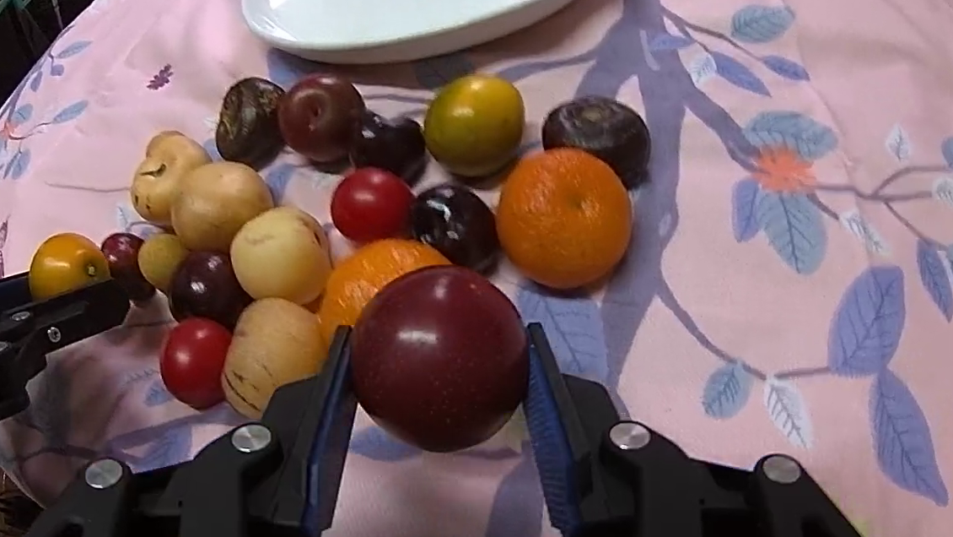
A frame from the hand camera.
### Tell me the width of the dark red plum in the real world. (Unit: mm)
Around 40 mm

